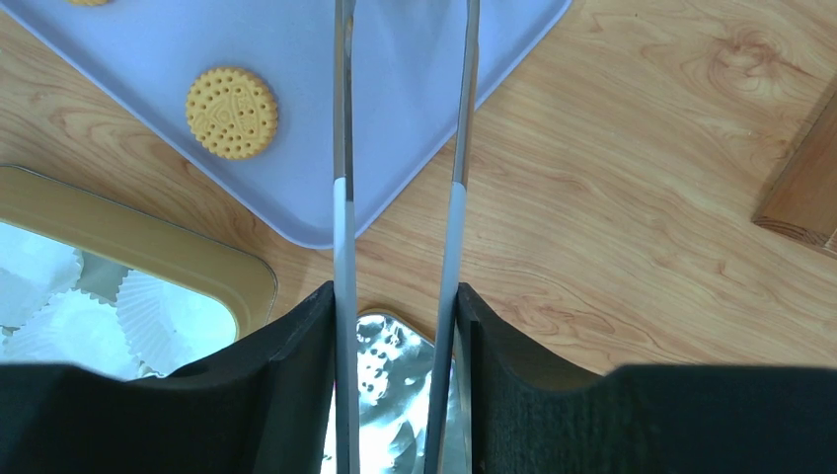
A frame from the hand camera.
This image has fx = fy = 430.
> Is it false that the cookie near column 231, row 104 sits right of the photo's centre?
yes
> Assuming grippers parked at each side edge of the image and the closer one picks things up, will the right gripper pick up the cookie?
no
